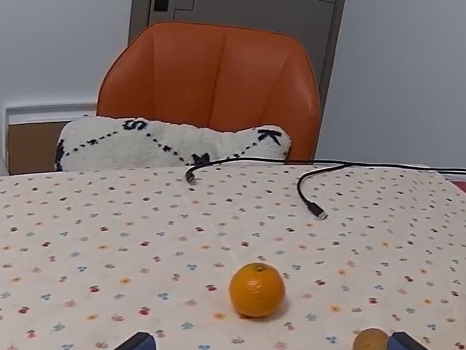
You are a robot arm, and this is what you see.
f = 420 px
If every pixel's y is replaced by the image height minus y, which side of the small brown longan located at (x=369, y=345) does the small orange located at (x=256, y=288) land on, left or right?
left
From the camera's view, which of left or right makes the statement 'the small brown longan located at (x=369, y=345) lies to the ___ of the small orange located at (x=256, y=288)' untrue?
left
